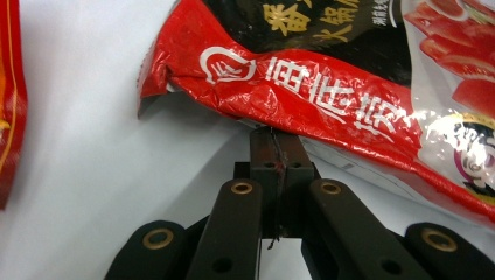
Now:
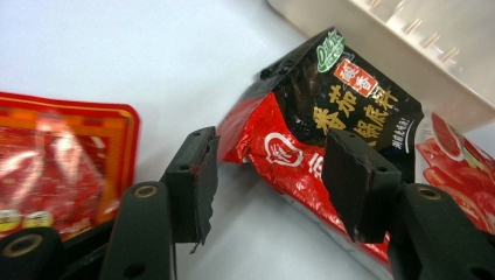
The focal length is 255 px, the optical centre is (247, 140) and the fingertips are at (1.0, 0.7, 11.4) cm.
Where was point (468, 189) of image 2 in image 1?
[482, 51]
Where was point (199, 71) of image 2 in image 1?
out of view
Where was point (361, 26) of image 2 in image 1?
out of view
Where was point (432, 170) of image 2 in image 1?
[431, 40]
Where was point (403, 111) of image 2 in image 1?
out of view
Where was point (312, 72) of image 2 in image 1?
out of view
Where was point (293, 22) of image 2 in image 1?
out of view
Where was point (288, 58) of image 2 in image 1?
out of view
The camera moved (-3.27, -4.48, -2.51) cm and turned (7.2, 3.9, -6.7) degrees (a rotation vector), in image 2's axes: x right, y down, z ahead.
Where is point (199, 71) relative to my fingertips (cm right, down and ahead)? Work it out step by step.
In image 1: out of view, so can't triangulate
Depth by eye ≈ 17.9 cm
Right of the camera = (x - centre x) * depth / focal length = (199 - 247) * 17.9 / 255 = -3.4 cm
Down from the camera = (y - centre y) * depth / focal length = (71 - 140) * 17.9 / 255 = -4.8 cm
From the fingertips = (right, down, depth) - fingertips = (-3.4, -4.8, 17.9) - (1.0, 0.7, 11.4) = (-4.4, -5.5, 6.5) cm
Between the fingers? no
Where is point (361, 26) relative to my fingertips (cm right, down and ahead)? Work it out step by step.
In image 1: out of view, so can't triangulate
Depth by eye ≈ 18.9 cm
Right of the camera ≈ 8.5 cm
Down from the camera ≈ -8.6 cm
From the fingertips = (right, down, depth) - fingertips = (8.5, -8.6, 18.9) - (1.0, 0.7, 11.4) = (7.5, -9.3, 7.5) cm
Between the fingers? no
